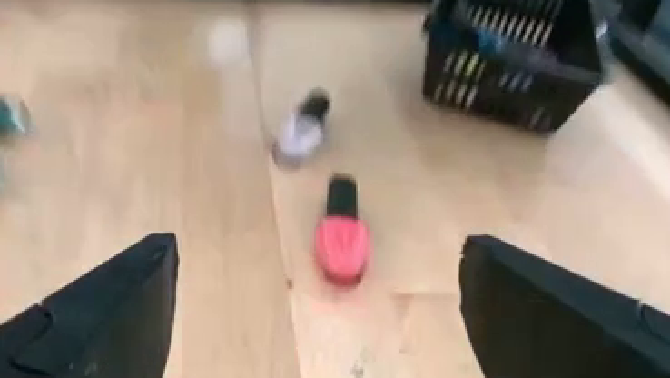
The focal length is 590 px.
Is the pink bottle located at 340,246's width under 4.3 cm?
Yes.
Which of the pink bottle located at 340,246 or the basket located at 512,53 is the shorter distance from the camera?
The pink bottle.
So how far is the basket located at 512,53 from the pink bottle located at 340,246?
17.1 cm.
